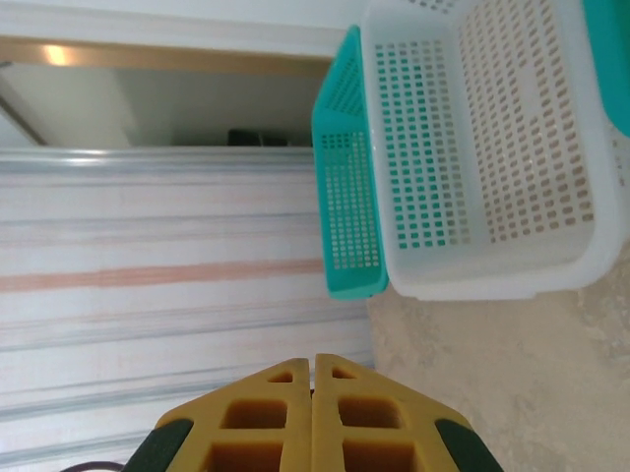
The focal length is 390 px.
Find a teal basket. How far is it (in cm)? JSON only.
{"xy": [350, 231], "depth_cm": 69.5}
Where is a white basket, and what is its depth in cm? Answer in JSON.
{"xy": [499, 181], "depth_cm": 39.1}
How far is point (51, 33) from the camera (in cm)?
57.3
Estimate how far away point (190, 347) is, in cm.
76.3
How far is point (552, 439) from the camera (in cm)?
34.9
